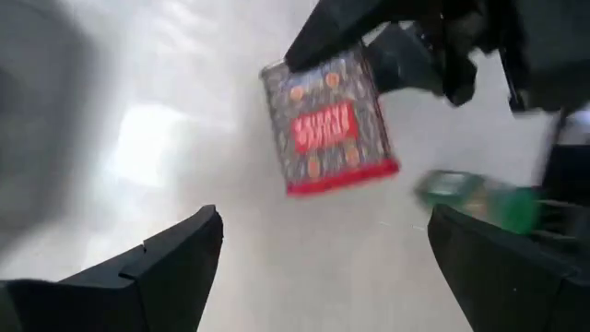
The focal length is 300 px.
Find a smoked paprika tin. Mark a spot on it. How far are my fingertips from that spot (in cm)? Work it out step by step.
Where the fingertips would meet: at (325, 221), depth ≈ 11.0 cm
Smoked paprika tin: at (328, 127), depth ≈ 15.9 cm
Ahead = object depth − fingertip depth = 15.9 − 11.0 = 4.9 cm
Right of the fingertips ≈ 0.6 cm
Down from the fingertips ≈ -4.1 cm
Distance = √(ahead² + right² + down²) = √(4.9² + 0.6² + (-4.1)²) = 6.4 cm
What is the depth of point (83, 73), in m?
0.242
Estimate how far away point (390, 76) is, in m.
0.207
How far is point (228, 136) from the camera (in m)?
0.288
